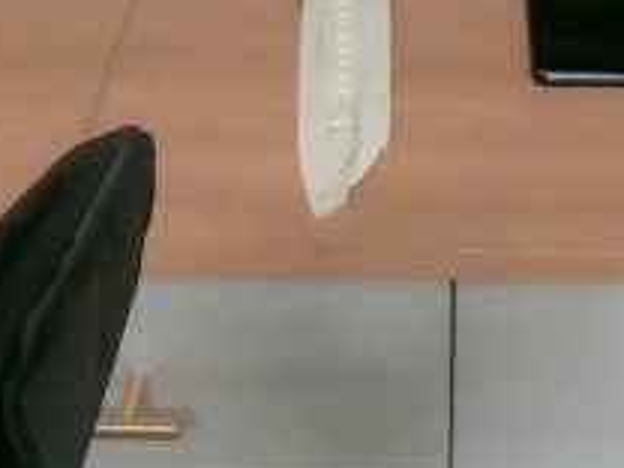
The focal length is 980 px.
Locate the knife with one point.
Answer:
[346, 28]

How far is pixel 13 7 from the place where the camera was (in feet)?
1.641

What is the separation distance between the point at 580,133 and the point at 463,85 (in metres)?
0.059

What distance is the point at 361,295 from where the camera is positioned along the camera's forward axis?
427 mm

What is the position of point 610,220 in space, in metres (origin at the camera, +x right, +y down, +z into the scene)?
(0.125, -0.005, 0.397)

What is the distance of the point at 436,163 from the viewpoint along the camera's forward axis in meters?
0.419

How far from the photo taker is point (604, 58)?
444 mm

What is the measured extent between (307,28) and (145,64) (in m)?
0.077

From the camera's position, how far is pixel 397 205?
1.340 feet

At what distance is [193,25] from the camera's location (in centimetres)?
48.2

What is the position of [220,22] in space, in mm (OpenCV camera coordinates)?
(-43, -103, 482)

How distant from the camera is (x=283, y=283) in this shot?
42.4cm

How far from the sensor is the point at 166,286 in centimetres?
43.5
